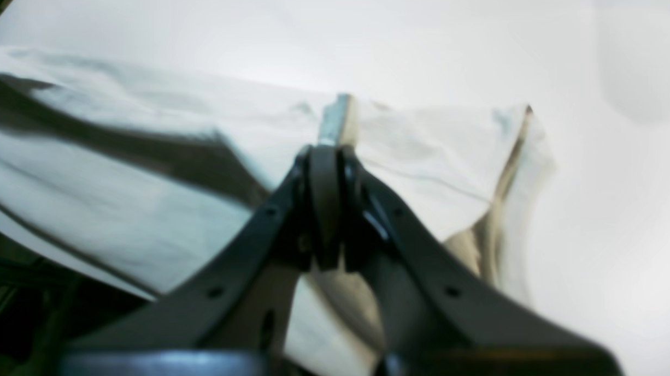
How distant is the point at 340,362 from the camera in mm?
200

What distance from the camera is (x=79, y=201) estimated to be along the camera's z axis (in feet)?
0.880

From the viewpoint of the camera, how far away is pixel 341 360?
0.657ft

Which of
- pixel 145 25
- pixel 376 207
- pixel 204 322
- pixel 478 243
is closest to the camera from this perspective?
pixel 204 322

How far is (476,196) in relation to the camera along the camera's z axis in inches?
8.08

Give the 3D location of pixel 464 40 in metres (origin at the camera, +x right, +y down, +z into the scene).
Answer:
(0.130, -0.149, 0.301)

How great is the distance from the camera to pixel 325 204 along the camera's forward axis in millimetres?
96

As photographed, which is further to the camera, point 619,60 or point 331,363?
point 619,60

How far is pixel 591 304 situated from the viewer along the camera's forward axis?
197 mm

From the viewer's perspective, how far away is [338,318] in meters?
0.208

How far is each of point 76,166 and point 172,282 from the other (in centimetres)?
15.9

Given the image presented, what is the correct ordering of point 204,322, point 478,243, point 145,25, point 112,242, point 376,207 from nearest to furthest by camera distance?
point 204,322, point 376,207, point 478,243, point 112,242, point 145,25

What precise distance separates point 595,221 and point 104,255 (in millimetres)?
384

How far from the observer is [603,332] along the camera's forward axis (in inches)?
7.49

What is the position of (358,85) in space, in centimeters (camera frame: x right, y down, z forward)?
(2.3, -10.0, 29.1)

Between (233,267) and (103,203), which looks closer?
(233,267)

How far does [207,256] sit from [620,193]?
32.3 cm

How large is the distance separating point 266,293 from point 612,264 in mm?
252

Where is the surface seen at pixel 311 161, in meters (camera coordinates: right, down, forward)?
(-0.008, -0.009, 0.105)

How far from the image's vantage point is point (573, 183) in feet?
0.758

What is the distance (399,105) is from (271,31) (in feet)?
0.573

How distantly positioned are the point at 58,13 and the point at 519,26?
0.560 m

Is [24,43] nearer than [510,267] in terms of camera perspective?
No
